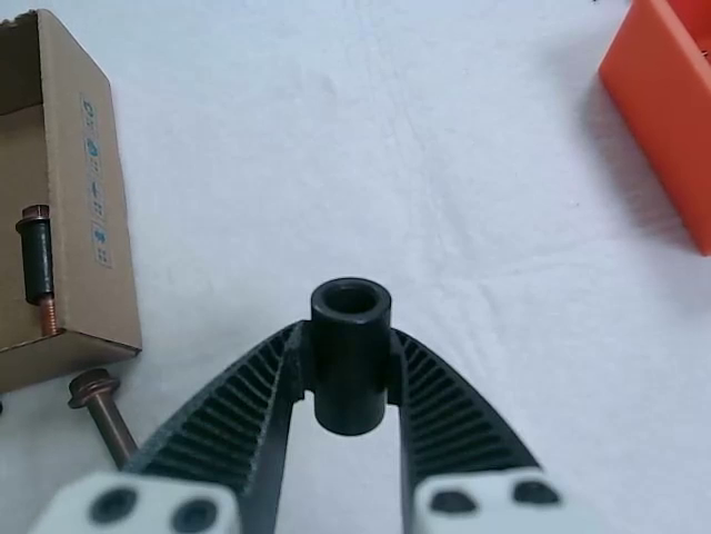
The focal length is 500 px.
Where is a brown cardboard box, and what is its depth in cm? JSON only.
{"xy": [60, 161], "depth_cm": 19.9}
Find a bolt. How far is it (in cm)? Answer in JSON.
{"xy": [92, 388], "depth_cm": 20.9}
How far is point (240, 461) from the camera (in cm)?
8.6
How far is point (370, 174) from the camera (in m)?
0.24
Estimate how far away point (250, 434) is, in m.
0.09
